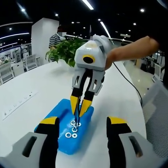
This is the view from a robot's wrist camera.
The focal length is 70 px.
Distance of the container at (60, 110) from camera < 12 centimeters? Answer in JSON.
Answer:
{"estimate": false}
Depth to the point at (33, 61), please. Measure in cm. Answer in JSON.
Answer:
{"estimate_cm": 214.8}
Is it the point at (71, 104) or the point at (46, 48) that's farther from the camera? Answer in JSON.
Answer:
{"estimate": "point at (46, 48)"}
Depth estimate for the tweezers at (77, 114), please. Measure in cm. Answer in JSON.
Answer:
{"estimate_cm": 17.6}
From where this photo was taken, how far away is the point at (145, 76)? Measure in cm. Answer in JSON.
Answer:
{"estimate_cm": 306.0}
Give the depth of the washers at (73, 130) relative to the camera. Measure in cm. Answer in JSON.
Answer:
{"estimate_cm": 20.1}
What's the z-distance of the point at (62, 71) from the camera? Measure in cm. Answer in JSON.
Answer:
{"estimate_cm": 72.1}
